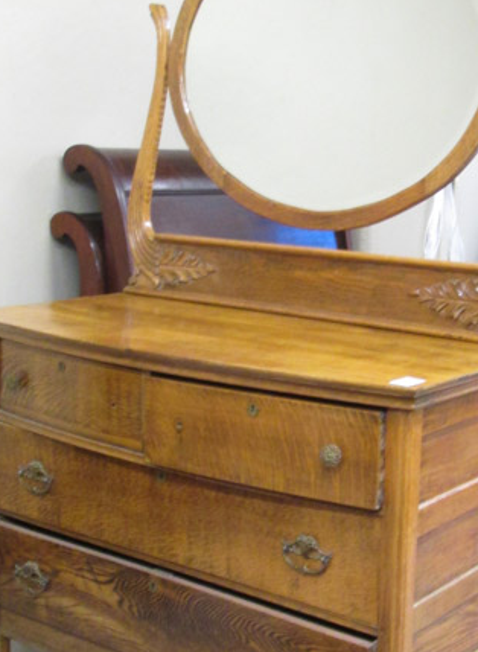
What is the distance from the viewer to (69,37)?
3.21 meters

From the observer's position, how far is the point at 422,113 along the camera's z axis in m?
2.19

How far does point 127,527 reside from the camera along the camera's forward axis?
217 centimetres

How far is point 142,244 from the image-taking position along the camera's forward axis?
2.56m

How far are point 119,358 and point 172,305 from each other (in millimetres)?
406

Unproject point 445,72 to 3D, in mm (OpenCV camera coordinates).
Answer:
(399, -489, 2157)

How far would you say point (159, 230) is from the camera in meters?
3.02

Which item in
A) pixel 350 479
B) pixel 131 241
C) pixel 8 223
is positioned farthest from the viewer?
pixel 8 223

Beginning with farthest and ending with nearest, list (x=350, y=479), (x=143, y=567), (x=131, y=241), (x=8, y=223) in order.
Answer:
1. (x=8, y=223)
2. (x=131, y=241)
3. (x=143, y=567)
4. (x=350, y=479)

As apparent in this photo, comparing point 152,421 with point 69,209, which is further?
point 69,209

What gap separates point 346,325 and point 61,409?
601 millimetres

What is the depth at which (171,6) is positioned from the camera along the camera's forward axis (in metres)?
3.47

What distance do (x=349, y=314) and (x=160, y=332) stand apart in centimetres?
38

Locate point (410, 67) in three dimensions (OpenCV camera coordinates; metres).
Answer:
(0.34, -0.51, 2.21)

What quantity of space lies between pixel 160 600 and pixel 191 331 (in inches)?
20.8

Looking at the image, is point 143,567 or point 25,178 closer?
point 143,567

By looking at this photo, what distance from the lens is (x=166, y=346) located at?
81.3 inches

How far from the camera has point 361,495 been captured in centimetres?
179

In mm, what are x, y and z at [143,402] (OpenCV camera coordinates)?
(-178, 144, 2076)

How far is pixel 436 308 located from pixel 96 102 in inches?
61.7

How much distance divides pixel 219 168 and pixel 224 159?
0.9 inches

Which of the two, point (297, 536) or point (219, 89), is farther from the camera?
point (219, 89)

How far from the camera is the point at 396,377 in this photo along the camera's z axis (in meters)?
1.78
